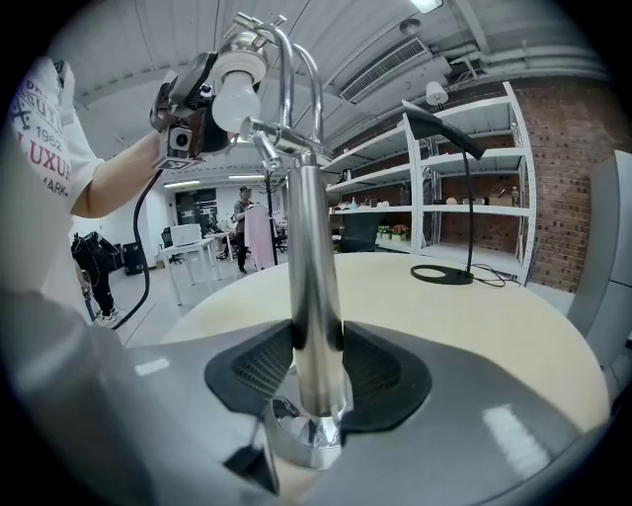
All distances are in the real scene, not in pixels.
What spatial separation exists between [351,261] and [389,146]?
1.760 meters

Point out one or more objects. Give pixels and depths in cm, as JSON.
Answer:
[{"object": "upright post", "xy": [311, 277], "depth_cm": 8.8}]

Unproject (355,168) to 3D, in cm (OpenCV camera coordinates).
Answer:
(65.3, -142.6, 243.6)

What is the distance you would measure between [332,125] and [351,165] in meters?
1.035

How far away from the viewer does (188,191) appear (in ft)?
13.510

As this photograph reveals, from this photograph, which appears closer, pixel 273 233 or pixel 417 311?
pixel 417 311

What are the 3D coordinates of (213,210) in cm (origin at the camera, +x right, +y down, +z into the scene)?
(-386.4, -138.4, 465.5)

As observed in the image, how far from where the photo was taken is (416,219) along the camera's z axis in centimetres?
120.1

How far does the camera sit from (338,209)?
2397 mm

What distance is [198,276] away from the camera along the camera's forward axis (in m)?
2.387

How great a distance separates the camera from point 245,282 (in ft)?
1.560

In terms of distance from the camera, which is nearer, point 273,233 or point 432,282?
point 432,282

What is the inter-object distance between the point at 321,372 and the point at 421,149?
7.469 ft

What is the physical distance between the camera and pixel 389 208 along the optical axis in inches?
58.17

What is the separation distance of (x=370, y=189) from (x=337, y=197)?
84.1cm

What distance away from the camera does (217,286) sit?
2067 mm

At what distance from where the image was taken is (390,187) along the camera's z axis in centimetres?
198.5
